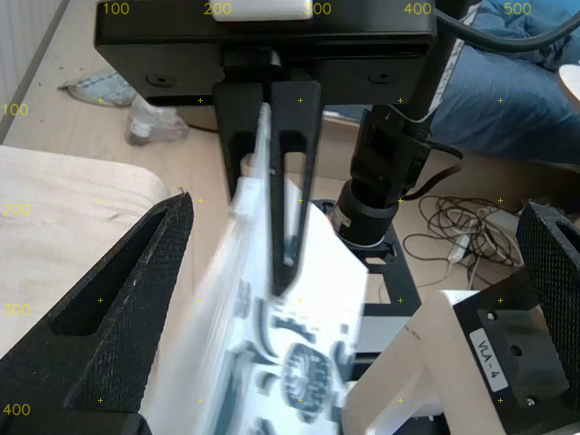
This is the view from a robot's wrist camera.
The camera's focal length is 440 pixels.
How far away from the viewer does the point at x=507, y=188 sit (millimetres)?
About 1876 mm
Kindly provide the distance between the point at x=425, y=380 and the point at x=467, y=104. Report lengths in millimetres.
About 1389 mm
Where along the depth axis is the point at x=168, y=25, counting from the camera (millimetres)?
About 189 mm
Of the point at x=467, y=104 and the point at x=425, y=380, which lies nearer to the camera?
The point at x=425, y=380
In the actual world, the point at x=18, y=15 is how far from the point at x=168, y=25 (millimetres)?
About 1658 mm
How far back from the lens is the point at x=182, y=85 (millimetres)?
About 217 mm
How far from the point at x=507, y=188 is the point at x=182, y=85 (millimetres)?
About 1950 mm
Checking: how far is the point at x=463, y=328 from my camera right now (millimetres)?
About 289 mm
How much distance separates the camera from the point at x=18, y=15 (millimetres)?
About 1499 mm
